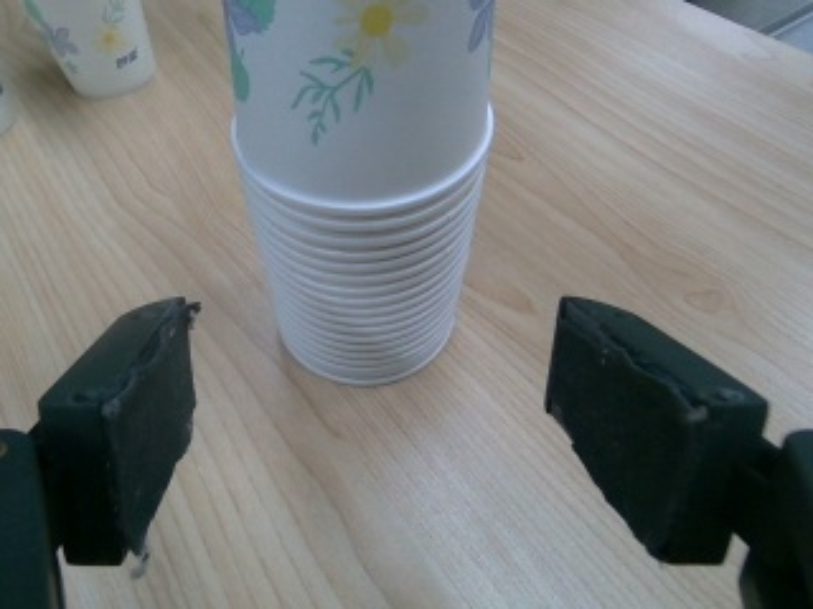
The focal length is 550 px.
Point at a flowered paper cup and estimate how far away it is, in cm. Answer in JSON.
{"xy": [359, 72], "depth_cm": 10.9}
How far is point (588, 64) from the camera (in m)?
0.317
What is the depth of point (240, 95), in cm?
12.8
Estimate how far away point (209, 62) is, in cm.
34.5
